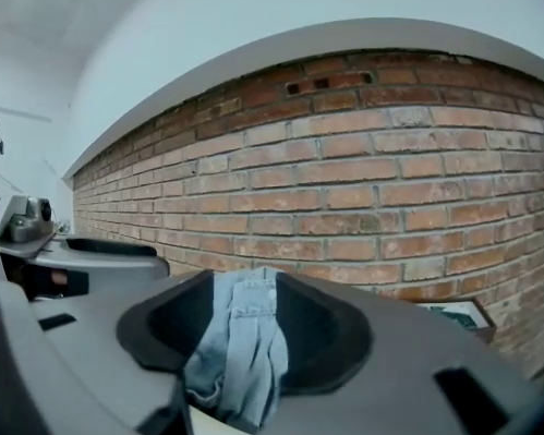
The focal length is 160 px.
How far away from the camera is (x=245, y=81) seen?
376 mm

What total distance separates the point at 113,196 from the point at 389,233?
1.149 metres

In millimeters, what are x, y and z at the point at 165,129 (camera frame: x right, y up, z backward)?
(-400, 328, -485)

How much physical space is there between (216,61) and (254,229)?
0.426 meters

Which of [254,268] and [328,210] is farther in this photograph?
[254,268]

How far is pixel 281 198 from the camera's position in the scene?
1.286 feet

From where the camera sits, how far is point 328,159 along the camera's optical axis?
351 millimetres

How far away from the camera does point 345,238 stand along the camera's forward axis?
0.360 metres

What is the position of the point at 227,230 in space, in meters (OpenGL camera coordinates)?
(-0.123, -0.038, -0.445)

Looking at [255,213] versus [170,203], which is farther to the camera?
[170,203]

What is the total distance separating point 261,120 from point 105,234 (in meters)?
1.106

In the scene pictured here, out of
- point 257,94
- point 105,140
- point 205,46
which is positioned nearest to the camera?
point 205,46

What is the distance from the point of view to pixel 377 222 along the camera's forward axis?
0.336 meters

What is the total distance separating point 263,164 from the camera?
39.6cm

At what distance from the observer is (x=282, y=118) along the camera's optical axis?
1.201 ft

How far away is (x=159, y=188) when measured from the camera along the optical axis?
0.517 m

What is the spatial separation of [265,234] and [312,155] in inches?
8.77

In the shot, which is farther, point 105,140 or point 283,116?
point 105,140

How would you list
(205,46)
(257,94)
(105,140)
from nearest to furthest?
(205,46)
(257,94)
(105,140)

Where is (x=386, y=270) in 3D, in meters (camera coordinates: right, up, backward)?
(0.258, -0.125, -0.338)

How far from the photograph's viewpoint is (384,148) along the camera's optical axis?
1.023ft

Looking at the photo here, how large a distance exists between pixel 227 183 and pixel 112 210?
77.3cm

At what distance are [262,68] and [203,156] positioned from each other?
0.301 m
